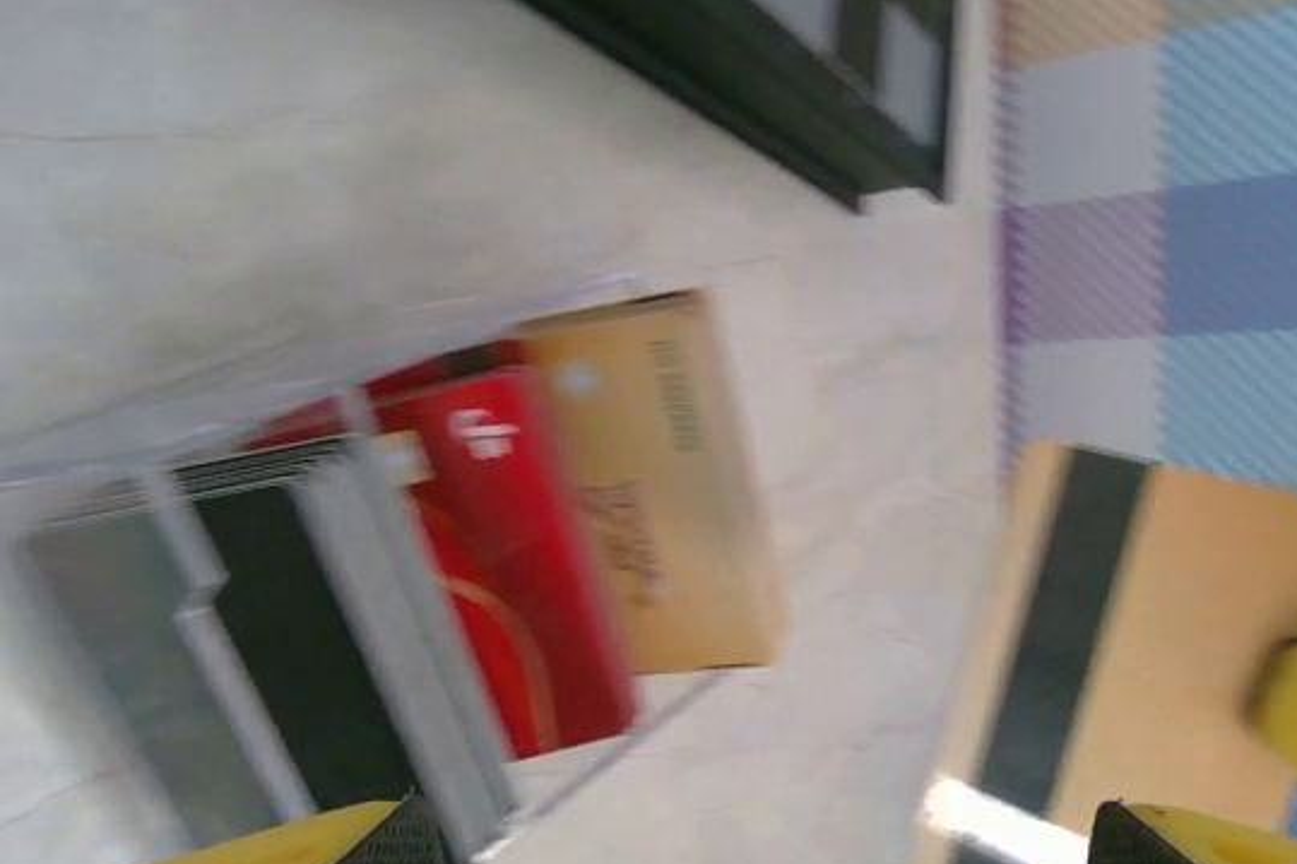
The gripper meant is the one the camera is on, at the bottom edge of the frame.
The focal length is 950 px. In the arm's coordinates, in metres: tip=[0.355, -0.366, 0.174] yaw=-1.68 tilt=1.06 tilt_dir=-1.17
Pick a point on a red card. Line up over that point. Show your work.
Red card: pixel (518, 542)
Going straight down, the gripper lands at: (134, 699)
Error right in the image ≈ 0.055 m
Error up in the image ≈ 0.026 m
Image right, in the arm's axes = (cos(yaw), sin(yaw)) = (cos(-1.68), sin(-1.68)) = (-0.109, -0.994)
Image up, in the arm's axes = (-sin(yaw), cos(yaw)) = (0.994, -0.109)
Move = error right × image right + error up × image up = 0.055 × (-0.109, -0.994) + 0.026 × (0.994, -0.109) = (0.020, -0.058) m
New position = tip + move = (0.355, -0.366) + (0.020, -0.058) = (0.375, -0.424) m
Length of the move = √(0.020² + (-0.058)²) = 0.061 m
Already lined up (within 0.02 m)? 0.061 ≥ 0.02, so no
